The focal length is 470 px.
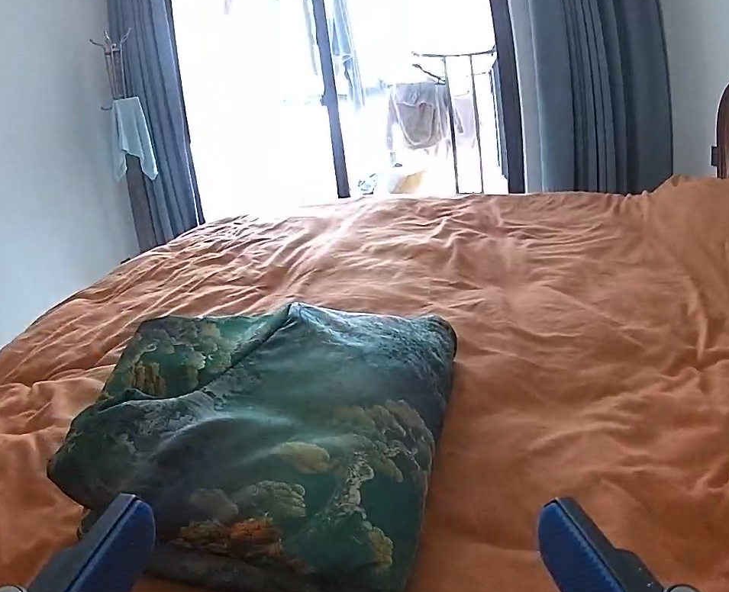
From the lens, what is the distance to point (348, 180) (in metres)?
2.68

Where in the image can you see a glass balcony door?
(331, 53)

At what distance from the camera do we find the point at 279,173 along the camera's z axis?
2778 millimetres

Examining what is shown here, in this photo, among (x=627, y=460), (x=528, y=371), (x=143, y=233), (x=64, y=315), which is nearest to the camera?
(x=627, y=460)

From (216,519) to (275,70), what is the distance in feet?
9.18

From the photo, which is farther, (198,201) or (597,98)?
(198,201)

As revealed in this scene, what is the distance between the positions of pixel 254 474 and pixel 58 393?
1.561 feet

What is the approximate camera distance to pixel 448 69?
256.8 centimetres

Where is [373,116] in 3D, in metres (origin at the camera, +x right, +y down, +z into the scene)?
(0.064, -1.112, 2.755)

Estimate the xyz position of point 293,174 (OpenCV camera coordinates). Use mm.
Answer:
(-420, -743, 2765)

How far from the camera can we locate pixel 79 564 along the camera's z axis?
0.231 feet

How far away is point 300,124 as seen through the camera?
8.724ft

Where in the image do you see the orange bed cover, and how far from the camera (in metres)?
[659,381], 0.467 metres

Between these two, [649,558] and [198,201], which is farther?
[198,201]

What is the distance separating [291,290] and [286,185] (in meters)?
2.09

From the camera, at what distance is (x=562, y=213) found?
1.27 meters

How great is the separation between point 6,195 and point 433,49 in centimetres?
240.1

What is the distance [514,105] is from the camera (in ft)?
7.65

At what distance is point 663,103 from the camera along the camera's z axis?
193.5 centimetres
